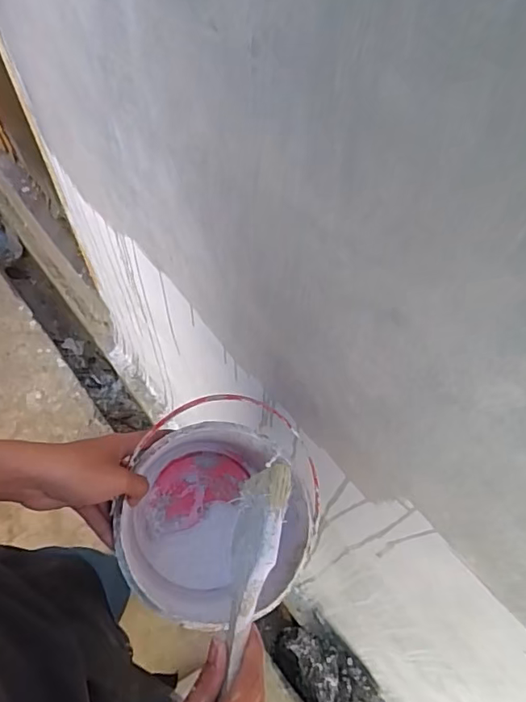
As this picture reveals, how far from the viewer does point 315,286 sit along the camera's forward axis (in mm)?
405

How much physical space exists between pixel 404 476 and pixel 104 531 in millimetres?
278

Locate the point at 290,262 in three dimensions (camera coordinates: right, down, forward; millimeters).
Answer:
(23, -74, 419)

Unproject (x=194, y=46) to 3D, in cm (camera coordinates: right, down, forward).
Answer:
(-4.9, -21.7, 35.9)

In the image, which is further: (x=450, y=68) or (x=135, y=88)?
(x=135, y=88)

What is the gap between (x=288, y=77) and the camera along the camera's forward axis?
298 millimetres

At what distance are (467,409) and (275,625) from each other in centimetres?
118.2

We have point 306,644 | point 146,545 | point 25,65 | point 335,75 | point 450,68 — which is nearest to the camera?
point 450,68

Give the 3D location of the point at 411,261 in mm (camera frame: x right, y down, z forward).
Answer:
(89, -53, 301)

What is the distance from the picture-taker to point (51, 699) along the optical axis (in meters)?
0.30

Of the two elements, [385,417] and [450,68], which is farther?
[385,417]

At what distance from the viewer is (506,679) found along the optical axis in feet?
1.71

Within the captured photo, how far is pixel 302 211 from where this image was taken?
1.187 ft

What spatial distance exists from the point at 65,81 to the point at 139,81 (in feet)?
0.93

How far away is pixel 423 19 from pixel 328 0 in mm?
57

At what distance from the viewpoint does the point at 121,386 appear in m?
1.66

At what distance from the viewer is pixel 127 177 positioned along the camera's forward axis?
0.64 m

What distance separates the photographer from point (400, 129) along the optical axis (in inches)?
10.00

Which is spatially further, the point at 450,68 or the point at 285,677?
the point at 285,677

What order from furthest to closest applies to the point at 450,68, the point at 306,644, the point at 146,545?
the point at 306,644 > the point at 146,545 > the point at 450,68

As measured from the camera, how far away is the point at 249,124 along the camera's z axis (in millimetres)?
358

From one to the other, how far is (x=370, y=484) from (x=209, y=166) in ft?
1.18

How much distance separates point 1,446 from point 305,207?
0.951 ft
